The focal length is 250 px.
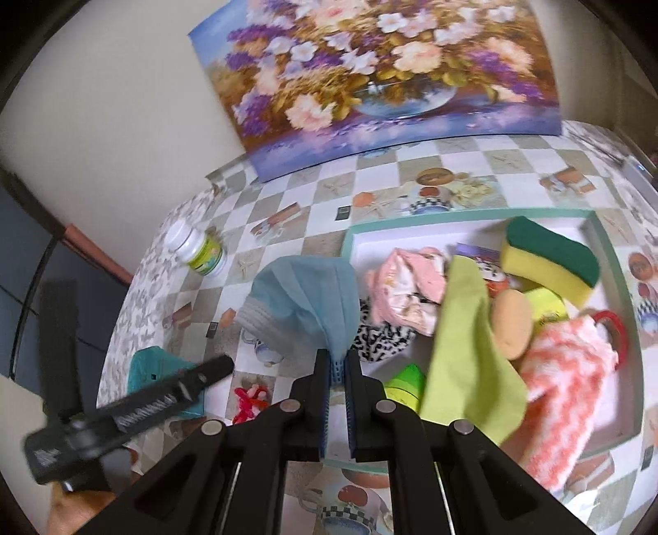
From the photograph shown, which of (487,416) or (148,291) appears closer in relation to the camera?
(487,416)

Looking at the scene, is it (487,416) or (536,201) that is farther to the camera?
(536,201)

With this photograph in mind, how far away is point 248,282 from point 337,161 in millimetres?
259

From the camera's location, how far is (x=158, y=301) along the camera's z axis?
447mm

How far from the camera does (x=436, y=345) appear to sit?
0.168m

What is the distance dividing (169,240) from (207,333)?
0.494 ft

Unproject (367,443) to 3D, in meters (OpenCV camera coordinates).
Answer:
(0.010, 0.046, 0.065)

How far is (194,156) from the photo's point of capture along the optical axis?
54.1cm

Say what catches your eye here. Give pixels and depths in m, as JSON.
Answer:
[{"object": "blue face mask", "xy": [304, 301], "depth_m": 0.132}]

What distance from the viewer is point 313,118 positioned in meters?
0.360

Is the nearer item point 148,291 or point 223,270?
point 223,270

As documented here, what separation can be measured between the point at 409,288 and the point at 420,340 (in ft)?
0.189

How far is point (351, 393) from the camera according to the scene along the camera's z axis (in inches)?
3.55

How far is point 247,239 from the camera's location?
399 mm

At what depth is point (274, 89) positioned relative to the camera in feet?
1.072

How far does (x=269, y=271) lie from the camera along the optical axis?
14.1 centimetres

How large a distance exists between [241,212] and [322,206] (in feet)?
0.640

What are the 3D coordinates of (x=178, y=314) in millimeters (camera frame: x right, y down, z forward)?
(-277, 44, 390)
